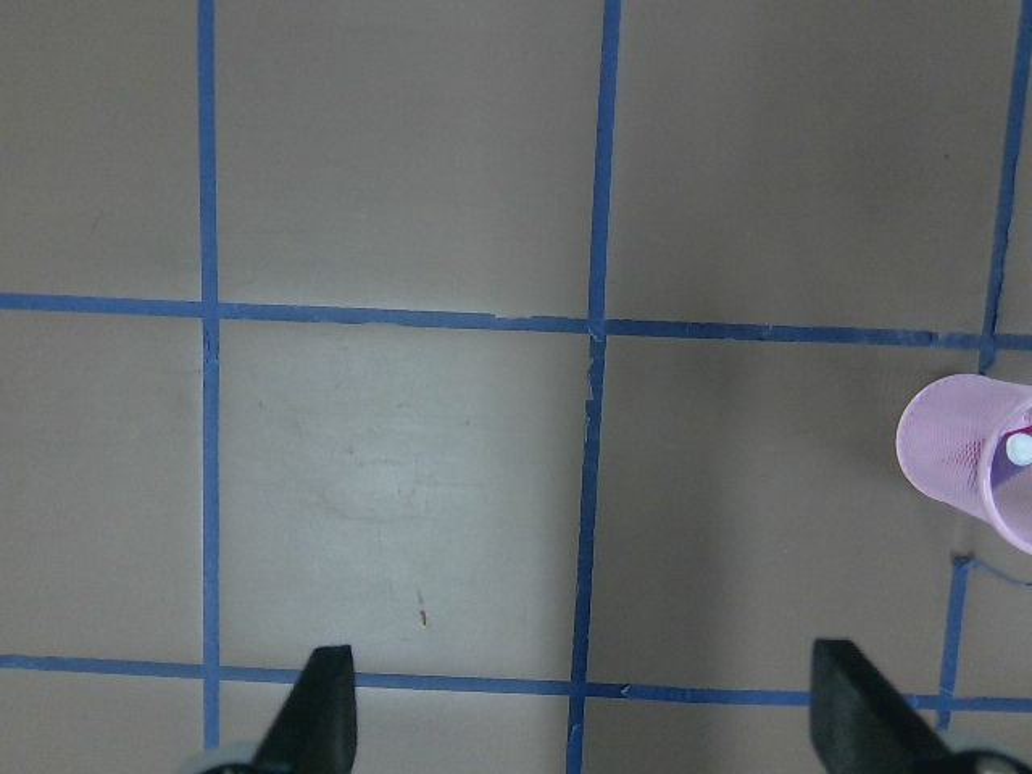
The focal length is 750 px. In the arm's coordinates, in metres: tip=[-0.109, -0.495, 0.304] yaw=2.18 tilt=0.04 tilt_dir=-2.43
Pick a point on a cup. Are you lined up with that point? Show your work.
Cup: pixel (953, 450)
Going straight down, the gripper lands at: (546, 442)
Offset right in the picture ~ 0.218 m
Offset up in the picture ~ 0.000 m
Picture right, in the arm's axes = (cos(yaw), sin(yaw)) = (cos(2.18), sin(2.18)) = (-0.572, 0.820)
Picture up, in the arm's axes = (-sin(yaw), cos(yaw)) = (-0.820, -0.572)
Move = offset right * picture right + offset up * picture up = 0.218 * (-0.572, 0.820) + 0.000 * (-0.820, -0.572) = (-0.125, 0.179) m
Target = tip + move = (-0.109, -0.495) + (-0.125, 0.179) = (-0.234, -0.316) m
Distance to move = sqrt((-0.125)**2 + 0.179**2) = 0.218 m
Lined up (within 0.02 m)? 0.218 >= 0.02, so no
